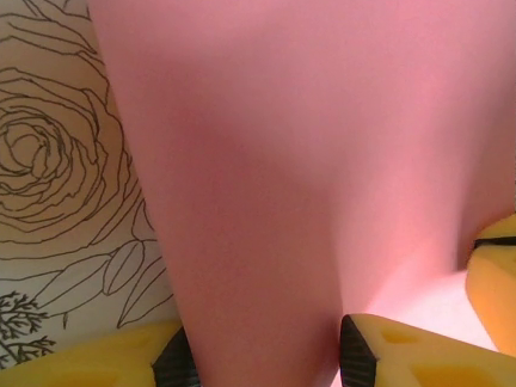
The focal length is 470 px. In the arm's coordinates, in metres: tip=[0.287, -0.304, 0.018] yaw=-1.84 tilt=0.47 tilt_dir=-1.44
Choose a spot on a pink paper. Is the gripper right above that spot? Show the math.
Pink paper: at (308, 35)
Where the gripper would land: (265, 334)
Error right in the picture ≈ 0.009 m
Error up in the picture ≈ 0.058 m
Picture right, in the arm's axes = (cos(yaw), sin(yaw)) = (cos(-1.84), sin(-1.84)) = (-0.266, -0.964)
Picture up, in the arm's axes = (-sin(yaw), cos(yaw)) = (0.964, -0.266)
Move = error right * picture right + error up * picture up = 0.009 * (-0.266, -0.964) + 0.058 * (0.964, -0.266) = (0.054, -0.024) m
Target = tip + move = (0.287, -0.304) + (0.054, -0.024) = (0.341, -0.328) m
Length of the move = sqrt(0.054^2 + (-0.024)^2) = 0.059 m
Lined up (within 0.02 m)? 0.059 >= 0.02, so no
